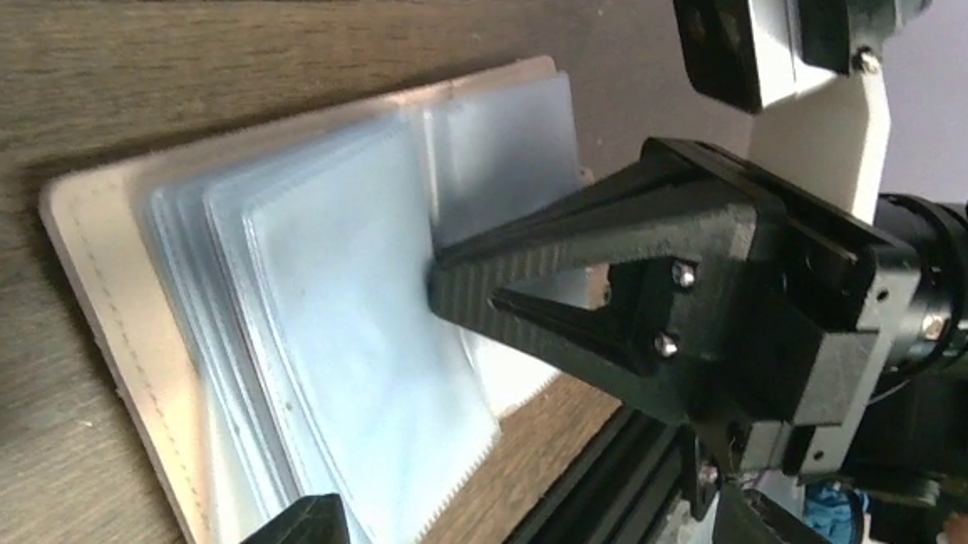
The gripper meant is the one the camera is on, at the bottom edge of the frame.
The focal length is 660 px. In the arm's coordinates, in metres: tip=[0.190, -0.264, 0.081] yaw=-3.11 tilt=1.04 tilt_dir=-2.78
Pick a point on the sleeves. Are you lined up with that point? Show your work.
Sleeves: at (320, 337)
Going straight down, the gripper lands at: (249, 442)
Error right in the image ≈ 0.018 m
Error up in the image ≈ 0.018 m
Image right, in the arm's axes = (cos(yaw), sin(yaw)) = (cos(-3.11), sin(-3.11)) = (-1.000, -0.032)
Image up, in the arm's axes = (-sin(yaw), cos(yaw)) = (0.032, -1.000)
Move = error right × image right + error up × image up = 0.018 × (-1.000, -0.032) + 0.018 × (0.032, -1.000) = (-0.017, -0.019) m
New position = tip + move = (0.190, -0.264) + (-0.017, -0.019) = (0.173, -0.283) m
Length of the move = √((-0.017)² + (-0.019)²) = 0.025 m
Lined up (within 0.02 m)? 0.025 ≥ 0.02, so no
